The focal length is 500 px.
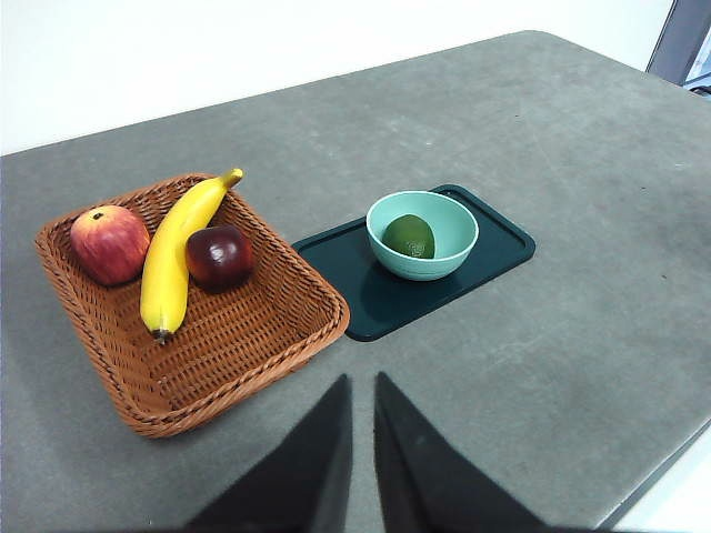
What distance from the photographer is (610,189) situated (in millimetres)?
702

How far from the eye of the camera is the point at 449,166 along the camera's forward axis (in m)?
0.731

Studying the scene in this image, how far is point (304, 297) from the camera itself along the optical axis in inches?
18.61

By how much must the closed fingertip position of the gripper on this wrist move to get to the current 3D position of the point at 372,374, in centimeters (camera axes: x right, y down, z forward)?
(0.7, 7.1, 34.4)

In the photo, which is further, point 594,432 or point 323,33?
point 323,33

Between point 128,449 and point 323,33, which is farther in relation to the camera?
point 323,33

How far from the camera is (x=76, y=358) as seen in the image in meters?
0.467

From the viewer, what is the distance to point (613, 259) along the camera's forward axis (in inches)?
23.51

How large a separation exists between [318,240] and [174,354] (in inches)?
8.22

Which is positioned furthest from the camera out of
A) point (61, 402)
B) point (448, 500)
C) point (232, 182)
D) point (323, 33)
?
point (323, 33)

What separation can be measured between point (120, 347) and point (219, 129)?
43.8 centimetres

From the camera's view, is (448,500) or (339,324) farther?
(339,324)

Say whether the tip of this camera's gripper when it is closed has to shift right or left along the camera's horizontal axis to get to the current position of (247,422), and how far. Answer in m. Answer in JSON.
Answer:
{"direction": "left", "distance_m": 0.100}

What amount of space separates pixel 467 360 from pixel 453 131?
0.444 m

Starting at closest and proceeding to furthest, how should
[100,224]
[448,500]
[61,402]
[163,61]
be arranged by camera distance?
[448,500], [61,402], [100,224], [163,61]

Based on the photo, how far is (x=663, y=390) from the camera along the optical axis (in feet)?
1.534

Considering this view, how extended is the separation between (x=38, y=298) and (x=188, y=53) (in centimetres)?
43.6

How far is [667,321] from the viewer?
1.737 ft

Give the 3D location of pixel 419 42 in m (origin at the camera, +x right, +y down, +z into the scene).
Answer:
(0.110, -0.446, 1.007)

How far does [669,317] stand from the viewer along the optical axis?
1.755 ft

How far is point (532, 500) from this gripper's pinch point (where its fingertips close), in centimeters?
33.3

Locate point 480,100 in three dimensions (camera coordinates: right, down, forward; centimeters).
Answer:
(20.4, -29.2, 88.6)

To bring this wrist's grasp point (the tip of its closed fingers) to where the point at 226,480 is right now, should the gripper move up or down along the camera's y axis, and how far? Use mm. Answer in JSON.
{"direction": "down", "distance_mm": 136}

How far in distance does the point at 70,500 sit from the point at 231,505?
0.391 m

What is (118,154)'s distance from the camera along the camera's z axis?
0.714 m

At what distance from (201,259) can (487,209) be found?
0.361 metres

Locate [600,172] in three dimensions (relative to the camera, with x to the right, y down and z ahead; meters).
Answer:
(0.341, -0.136, 0.732)
